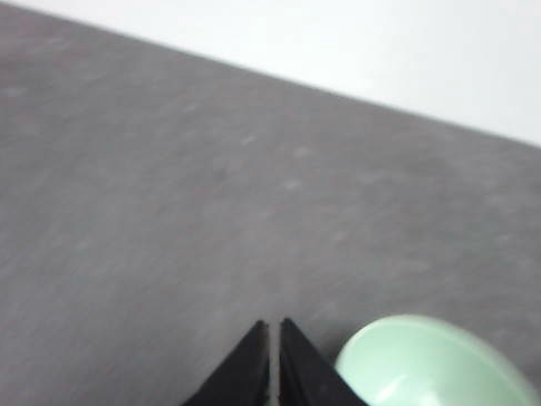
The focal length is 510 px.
Please report the distance between the fingertips and the green bowl seen at <445, 403>.
Answer:
around 27.7 cm
